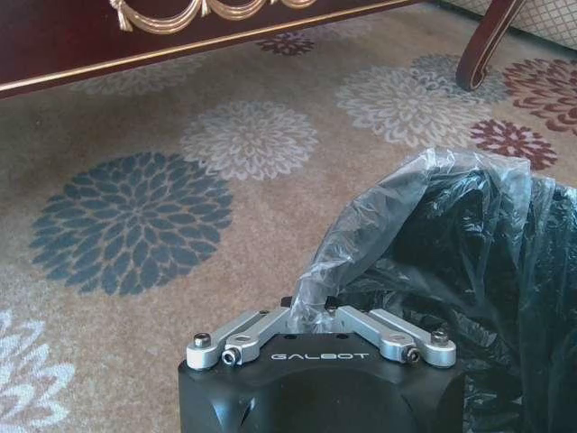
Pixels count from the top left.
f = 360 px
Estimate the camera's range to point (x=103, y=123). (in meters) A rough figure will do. Looks like 0.89 meters.
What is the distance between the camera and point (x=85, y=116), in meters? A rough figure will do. 0.91 meters, roughly.
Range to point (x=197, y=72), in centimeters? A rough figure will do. Approximately 109 centimeters.
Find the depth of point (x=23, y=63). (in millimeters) Approximately 401 millimeters.
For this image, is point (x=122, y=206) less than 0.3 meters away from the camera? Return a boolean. false
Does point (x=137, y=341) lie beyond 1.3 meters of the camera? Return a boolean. false
